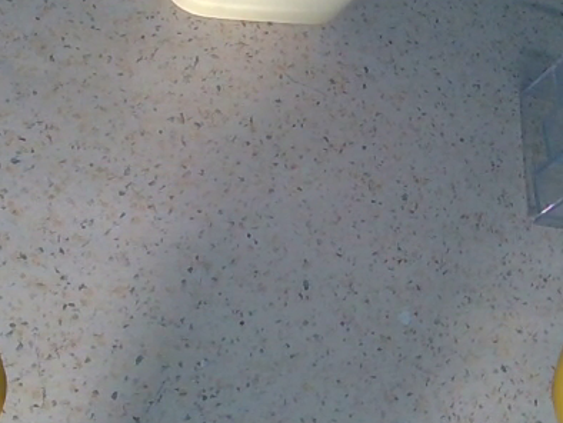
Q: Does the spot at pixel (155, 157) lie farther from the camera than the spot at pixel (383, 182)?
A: Nope.
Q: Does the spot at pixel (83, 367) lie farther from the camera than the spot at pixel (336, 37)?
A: Nope.
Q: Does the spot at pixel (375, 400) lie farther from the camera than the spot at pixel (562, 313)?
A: Nope.
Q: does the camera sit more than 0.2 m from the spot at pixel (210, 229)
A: Yep.
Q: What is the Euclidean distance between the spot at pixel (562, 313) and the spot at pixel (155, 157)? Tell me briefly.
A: Close to 0.277 m.
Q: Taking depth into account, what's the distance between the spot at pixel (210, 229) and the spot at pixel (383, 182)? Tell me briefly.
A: approx 0.111 m
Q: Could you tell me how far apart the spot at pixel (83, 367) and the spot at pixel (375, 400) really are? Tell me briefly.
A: About 0.154 m.
